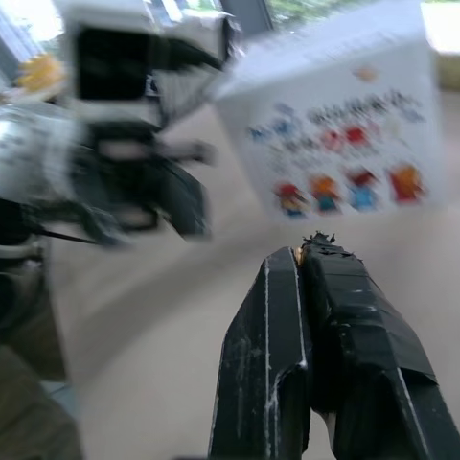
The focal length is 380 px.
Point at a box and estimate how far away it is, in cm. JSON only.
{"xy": [328, 105], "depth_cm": 27.3}
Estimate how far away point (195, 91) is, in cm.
22.3
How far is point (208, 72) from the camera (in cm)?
21.4
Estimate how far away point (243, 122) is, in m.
0.300
